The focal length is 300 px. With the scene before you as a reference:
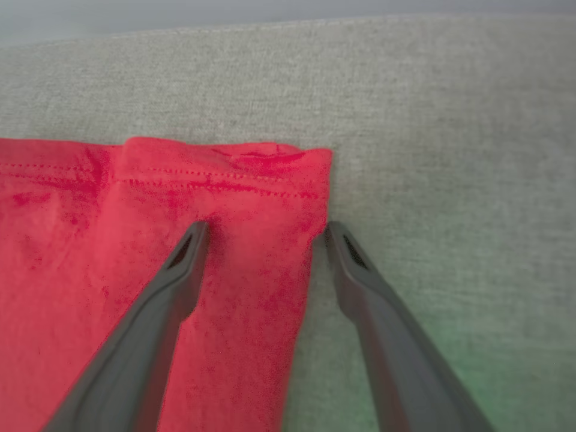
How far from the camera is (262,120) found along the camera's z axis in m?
0.13

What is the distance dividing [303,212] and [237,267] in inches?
1.30

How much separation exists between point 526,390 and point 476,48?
132 millimetres

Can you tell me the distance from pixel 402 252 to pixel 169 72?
141 millimetres

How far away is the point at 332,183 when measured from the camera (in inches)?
4.75

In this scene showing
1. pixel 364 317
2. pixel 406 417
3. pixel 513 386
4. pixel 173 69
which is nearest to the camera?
pixel 406 417

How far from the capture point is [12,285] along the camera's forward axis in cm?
11.8

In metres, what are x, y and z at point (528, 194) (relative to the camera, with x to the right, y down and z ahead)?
(0.087, -0.008, 0.110)

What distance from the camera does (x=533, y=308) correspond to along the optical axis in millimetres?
102

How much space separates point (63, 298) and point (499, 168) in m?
0.18

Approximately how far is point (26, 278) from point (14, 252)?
0.042 ft

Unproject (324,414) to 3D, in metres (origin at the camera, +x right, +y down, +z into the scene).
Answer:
(0.012, 0.068, 0.101)

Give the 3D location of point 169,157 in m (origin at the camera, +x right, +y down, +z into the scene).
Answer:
(-0.049, -0.024, 0.117)

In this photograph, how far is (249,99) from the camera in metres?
0.14

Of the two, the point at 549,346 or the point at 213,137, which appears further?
the point at 213,137

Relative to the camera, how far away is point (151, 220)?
11.7 cm

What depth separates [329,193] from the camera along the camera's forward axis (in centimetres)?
11.9

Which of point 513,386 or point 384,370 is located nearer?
point 384,370

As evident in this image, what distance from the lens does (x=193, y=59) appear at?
14.5 centimetres

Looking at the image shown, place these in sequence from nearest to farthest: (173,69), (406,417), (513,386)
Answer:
(406,417)
(513,386)
(173,69)

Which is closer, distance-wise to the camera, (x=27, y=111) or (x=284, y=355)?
(x=284, y=355)

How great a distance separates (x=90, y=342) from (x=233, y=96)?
0.407 feet

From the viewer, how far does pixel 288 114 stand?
0.433 ft
